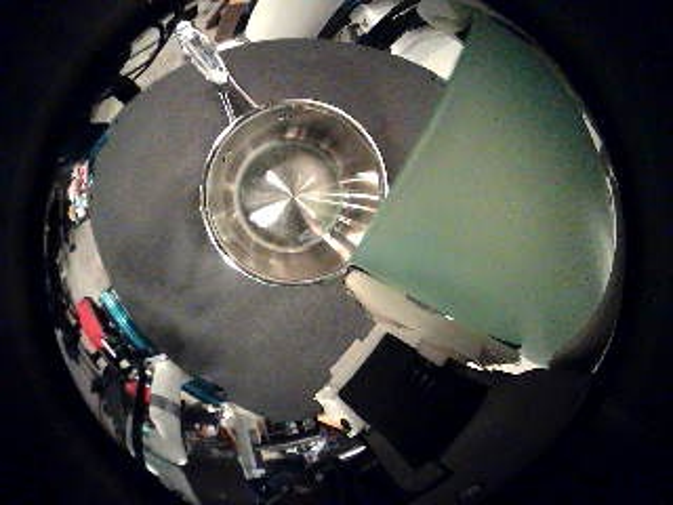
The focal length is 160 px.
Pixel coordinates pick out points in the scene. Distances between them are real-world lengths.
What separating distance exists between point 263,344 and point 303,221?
0.239 meters

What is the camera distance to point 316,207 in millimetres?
211

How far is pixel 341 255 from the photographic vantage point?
7.48 inches

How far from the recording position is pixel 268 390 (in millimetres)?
290

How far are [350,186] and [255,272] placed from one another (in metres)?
0.158

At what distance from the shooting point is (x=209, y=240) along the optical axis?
0.191 meters

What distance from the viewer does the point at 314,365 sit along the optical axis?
1.039ft

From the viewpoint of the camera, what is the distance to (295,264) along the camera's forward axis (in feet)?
0.589

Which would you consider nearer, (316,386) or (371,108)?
(371,108)

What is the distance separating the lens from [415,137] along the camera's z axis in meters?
0.272

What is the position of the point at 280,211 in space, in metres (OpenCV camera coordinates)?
(-0.072, -0.048, 0.198)

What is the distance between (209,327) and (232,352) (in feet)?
0.230

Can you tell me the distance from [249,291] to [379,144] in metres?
0.329

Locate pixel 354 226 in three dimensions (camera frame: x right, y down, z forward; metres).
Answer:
(0.023, -0.029, 0.204)

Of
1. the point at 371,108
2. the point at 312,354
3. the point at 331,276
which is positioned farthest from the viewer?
the point at 312,354

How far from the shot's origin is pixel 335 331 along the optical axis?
1.020 ft

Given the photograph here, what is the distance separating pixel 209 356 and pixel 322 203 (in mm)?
360

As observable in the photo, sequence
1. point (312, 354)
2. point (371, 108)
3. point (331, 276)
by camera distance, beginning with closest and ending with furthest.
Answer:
point (331, 276)
point (371, 108)
point (312, 354)

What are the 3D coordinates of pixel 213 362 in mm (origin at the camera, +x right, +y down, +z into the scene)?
(-250, 232, 228)

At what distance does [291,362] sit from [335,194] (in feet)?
1.120

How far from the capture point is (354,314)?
317 mm

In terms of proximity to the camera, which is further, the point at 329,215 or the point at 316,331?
the point at 316,331
